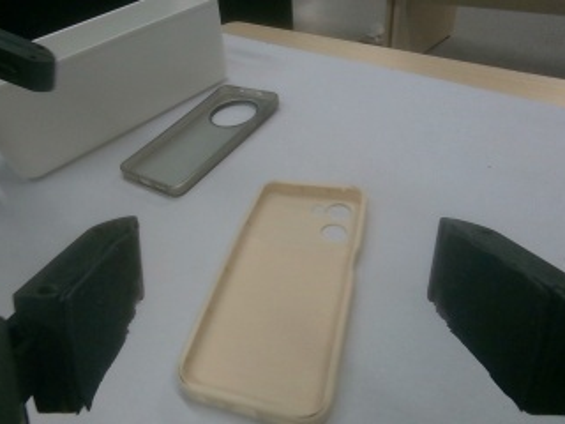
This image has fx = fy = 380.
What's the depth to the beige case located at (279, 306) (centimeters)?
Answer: The range from the camera to the beige case located at (279, 306) is 22.8cm.
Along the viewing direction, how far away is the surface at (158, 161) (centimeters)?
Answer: The camera is separated from the surface at (158, 161) by 35.3cm.
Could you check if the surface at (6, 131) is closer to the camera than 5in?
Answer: No.
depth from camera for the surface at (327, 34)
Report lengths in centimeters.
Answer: The surface at (327, 34) is at a depth of 236.0cm.
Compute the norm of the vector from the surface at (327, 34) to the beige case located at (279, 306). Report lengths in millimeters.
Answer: A string stretched from the surface at (327, 34) to the beige case located at (279, 306) would measure 2432mm.
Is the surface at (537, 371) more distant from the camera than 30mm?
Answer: Yes.
